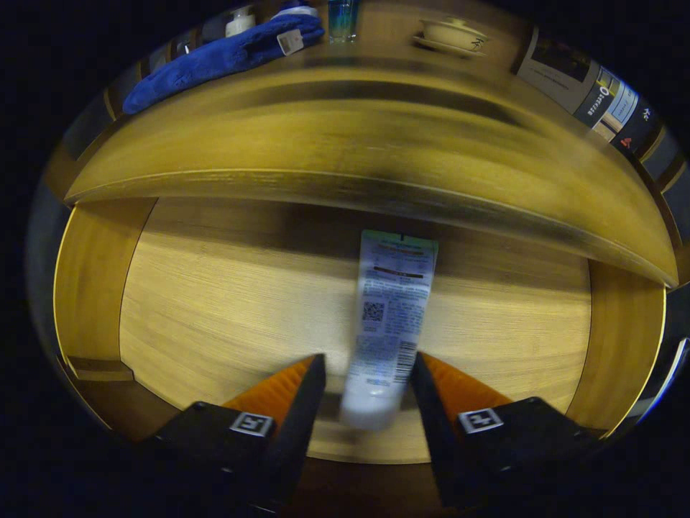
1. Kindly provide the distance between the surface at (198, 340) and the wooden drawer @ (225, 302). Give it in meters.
0.048 m
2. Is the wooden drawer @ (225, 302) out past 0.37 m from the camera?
no
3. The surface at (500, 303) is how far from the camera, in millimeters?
135 mm
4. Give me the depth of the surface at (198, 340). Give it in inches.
5.9 in
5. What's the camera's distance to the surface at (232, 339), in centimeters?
14.8 cm
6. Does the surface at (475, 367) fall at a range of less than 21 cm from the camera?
yes
